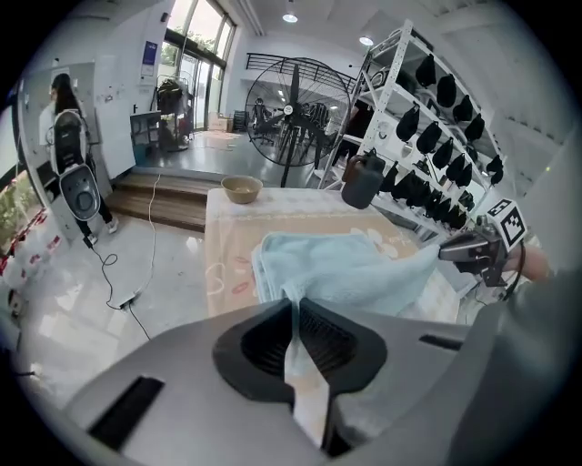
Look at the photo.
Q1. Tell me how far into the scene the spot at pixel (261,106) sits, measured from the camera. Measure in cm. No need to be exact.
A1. Its depth is about 269 cm.

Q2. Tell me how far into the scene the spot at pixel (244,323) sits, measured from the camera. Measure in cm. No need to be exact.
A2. Its depth is about 7 cm.

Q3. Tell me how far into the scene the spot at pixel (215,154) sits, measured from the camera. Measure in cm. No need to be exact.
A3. Its depth is about 203 cm.

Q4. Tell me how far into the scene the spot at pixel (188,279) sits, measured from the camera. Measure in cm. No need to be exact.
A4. Its depth is about 85 cm.

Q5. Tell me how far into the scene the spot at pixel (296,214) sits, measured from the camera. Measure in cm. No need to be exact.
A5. Its depth is about 41 cm.

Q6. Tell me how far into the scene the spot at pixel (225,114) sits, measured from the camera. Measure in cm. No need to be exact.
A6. Its depth is about 381 cm.

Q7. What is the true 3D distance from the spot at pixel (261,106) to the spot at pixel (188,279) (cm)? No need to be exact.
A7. Straight line: 390 cm.

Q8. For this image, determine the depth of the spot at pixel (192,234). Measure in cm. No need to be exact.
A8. Roughly 114 cm.

